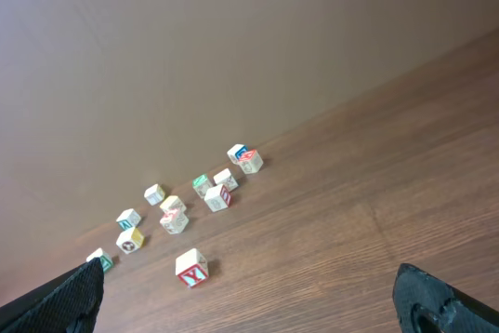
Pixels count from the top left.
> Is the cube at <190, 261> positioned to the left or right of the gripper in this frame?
Left
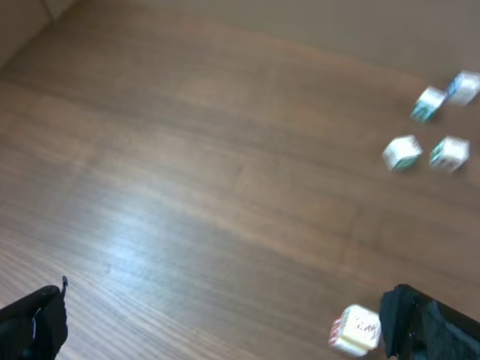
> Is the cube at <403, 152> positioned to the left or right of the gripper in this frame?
Right
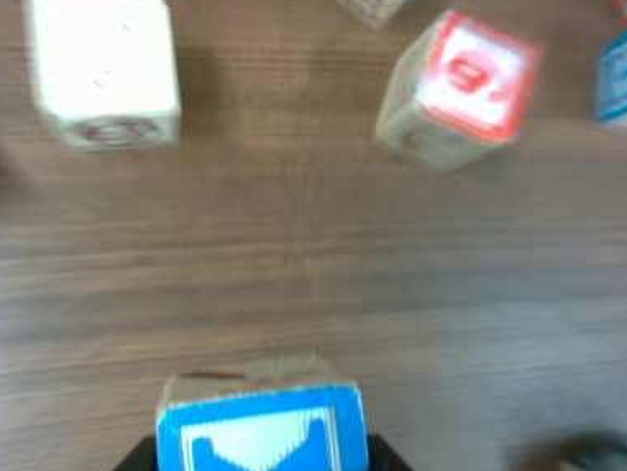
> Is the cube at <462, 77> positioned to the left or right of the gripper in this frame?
Right
